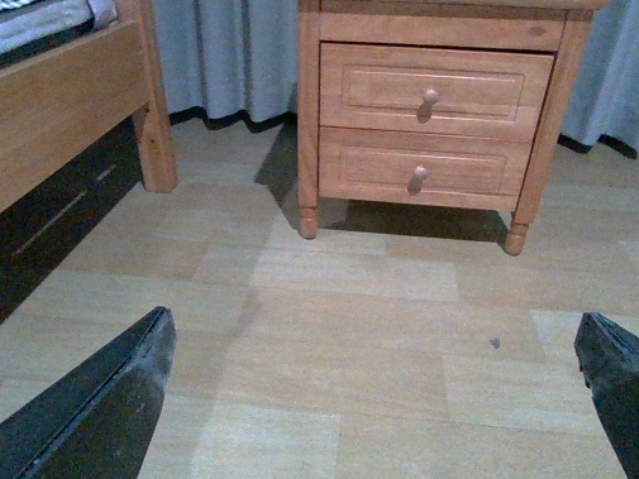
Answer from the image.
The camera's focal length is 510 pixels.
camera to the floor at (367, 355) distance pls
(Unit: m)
~0.767 m

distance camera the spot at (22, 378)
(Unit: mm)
~715 mm

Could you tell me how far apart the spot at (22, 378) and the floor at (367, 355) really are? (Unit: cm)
~49.2 cm

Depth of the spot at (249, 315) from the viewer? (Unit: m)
~0.842 m

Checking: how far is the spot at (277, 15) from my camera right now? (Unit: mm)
~1222 mm

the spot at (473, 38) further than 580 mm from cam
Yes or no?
yes

